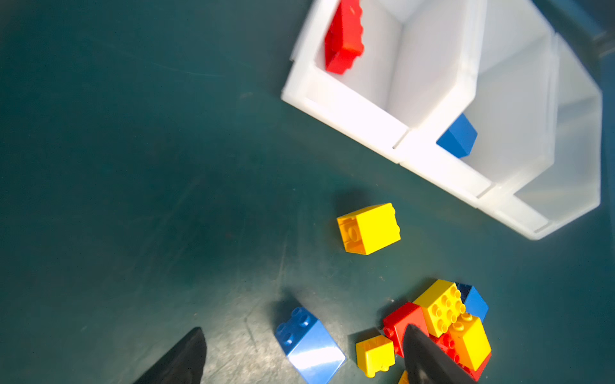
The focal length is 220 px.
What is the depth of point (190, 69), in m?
0.16
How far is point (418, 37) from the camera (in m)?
0.22
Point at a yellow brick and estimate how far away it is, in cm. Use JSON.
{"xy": [443, 307], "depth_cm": 21.9}
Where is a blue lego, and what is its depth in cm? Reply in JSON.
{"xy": [310, 348], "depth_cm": 15.1}
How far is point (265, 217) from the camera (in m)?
0.18
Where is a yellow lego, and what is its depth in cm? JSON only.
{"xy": [368, 227], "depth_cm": 18.0}
